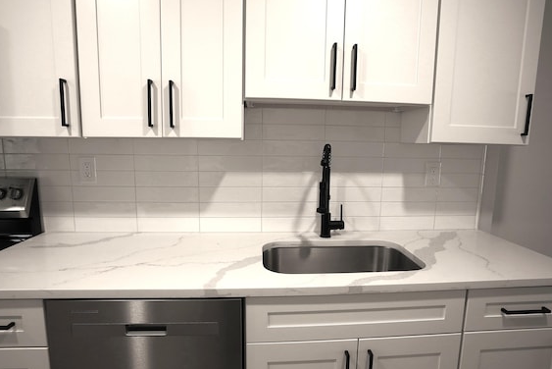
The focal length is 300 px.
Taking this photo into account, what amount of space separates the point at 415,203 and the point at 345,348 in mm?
908

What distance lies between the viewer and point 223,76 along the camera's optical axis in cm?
117

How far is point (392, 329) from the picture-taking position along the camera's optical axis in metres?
1.04

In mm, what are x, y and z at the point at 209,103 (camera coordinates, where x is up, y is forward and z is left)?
(313, 1184, 257)

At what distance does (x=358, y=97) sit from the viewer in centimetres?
121

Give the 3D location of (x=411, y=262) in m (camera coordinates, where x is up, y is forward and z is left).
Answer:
(-0.35, 1.32, -0.60)

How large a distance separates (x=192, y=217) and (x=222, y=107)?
2.06 feet

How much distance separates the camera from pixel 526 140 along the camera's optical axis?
1283 millimetres

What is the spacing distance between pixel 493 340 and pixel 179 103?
1473mm

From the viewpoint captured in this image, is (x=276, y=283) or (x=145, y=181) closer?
(x=276, y=283)

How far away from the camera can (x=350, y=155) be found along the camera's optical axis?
155cm

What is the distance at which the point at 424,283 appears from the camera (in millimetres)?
998

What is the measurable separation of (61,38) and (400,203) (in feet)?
5.44

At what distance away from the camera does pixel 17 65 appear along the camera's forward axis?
3.76 ft

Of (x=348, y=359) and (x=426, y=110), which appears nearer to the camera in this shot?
(x=348, y=359)

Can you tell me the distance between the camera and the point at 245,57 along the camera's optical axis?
117 centimetres

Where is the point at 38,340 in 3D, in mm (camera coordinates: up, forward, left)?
(-500, 987, 761)

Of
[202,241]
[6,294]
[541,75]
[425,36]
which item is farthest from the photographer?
[541,75]

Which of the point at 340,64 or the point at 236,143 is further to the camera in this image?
the point at 236,143

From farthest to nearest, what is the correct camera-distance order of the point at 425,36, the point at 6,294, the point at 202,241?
the point at 202,241 → the point at 425,36 → the point at 6,294

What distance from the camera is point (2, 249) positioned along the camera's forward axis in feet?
4.46

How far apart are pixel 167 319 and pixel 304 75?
39.3 inches

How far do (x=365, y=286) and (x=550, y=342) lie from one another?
0.80 metres
